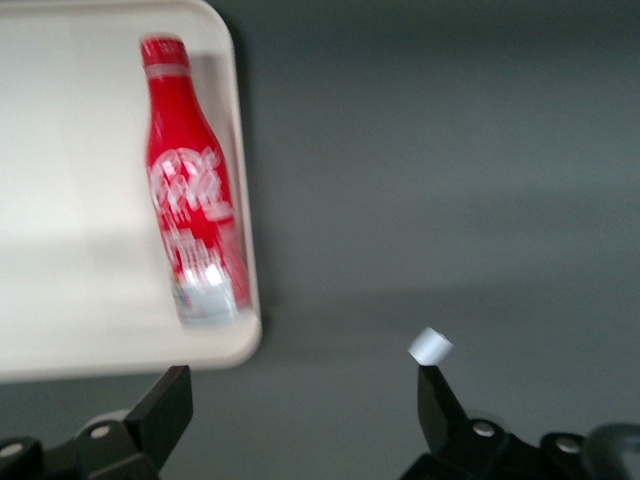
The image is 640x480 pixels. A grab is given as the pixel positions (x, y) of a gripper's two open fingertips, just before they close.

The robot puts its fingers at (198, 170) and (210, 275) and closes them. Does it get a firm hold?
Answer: No

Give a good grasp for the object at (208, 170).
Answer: [[148, 195], [248, 182]]

